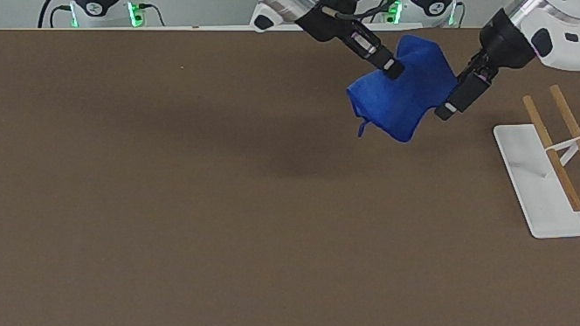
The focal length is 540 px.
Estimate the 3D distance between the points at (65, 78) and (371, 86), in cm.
70.0
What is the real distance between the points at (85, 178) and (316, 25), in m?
0.57
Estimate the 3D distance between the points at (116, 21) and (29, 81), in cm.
28.0
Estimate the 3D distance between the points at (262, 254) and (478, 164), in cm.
45.7
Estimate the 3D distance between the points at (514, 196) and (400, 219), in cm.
22.4
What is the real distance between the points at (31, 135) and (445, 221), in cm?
80.9
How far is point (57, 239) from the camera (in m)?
0.94
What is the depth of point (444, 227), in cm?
96.3
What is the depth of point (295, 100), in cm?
113.2
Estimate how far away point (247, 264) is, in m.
0.92
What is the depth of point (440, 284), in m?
0.90
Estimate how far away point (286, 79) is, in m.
1.17
